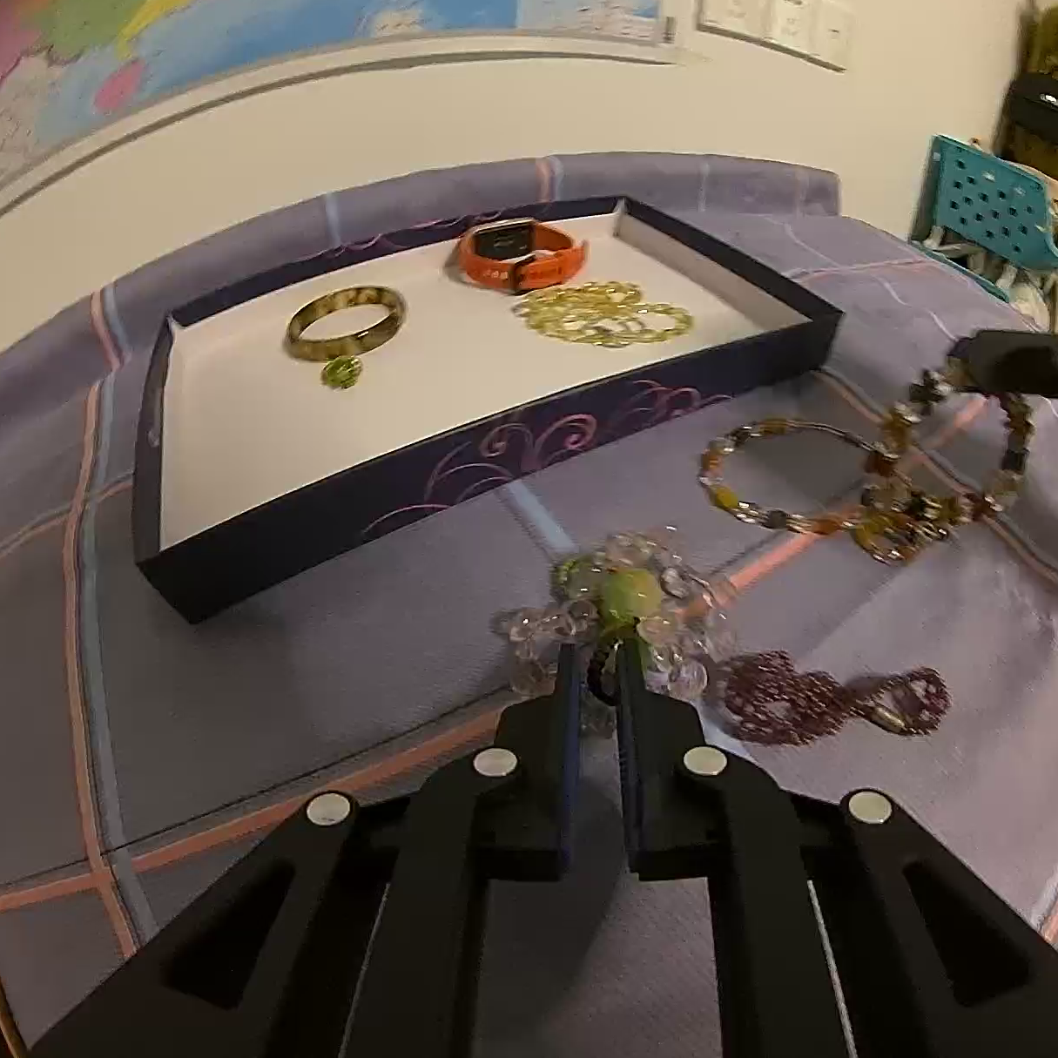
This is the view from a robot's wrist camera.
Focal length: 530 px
Assuming the green stone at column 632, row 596 and the orange watch were identical in real size, which would cover fewer pixels, the orange watch or the green stone?
Answer:
the orange watch
Which of the green stone or the orange watch could the wrist camera touch with a longer straight move?
Answer:
the orange watch
